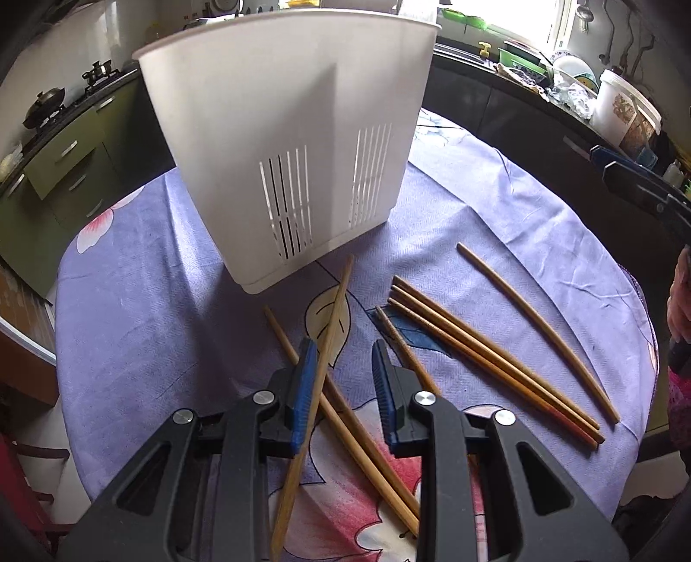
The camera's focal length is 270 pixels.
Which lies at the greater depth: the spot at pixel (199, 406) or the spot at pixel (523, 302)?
the spot at pixel (523, 302)
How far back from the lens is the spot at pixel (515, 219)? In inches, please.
9.1 in
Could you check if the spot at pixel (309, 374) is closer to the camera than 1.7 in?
no
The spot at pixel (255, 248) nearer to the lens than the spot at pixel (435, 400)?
no
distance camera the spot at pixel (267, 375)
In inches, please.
5.8 in
